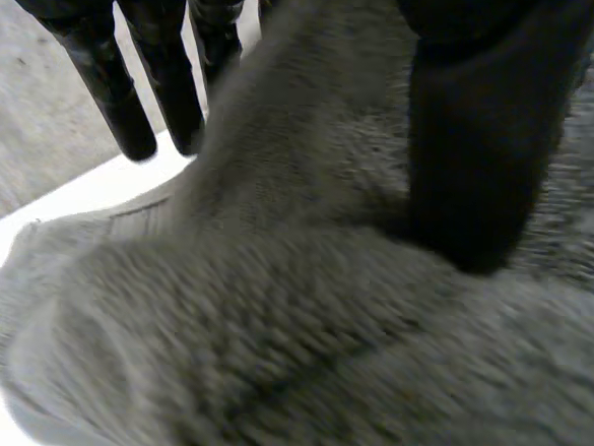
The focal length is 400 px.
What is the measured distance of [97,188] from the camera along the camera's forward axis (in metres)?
0.465

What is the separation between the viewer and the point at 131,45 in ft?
1.885

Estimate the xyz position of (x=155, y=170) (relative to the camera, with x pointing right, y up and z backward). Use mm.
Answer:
(-170, 64, -476)

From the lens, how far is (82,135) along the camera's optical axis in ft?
1.739

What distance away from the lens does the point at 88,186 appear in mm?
480

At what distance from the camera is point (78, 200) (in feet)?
1.466

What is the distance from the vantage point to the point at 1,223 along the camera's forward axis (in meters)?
0.444

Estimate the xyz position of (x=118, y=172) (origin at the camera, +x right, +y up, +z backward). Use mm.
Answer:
(-227, 65, -500)

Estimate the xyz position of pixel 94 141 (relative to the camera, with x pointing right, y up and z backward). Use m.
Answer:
(-0.280, 0.113, -0.544)

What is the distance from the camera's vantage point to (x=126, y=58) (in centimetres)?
57.1

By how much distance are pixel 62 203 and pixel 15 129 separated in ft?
0.381

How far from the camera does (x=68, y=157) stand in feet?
1.699

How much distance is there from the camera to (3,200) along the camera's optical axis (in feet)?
1.520
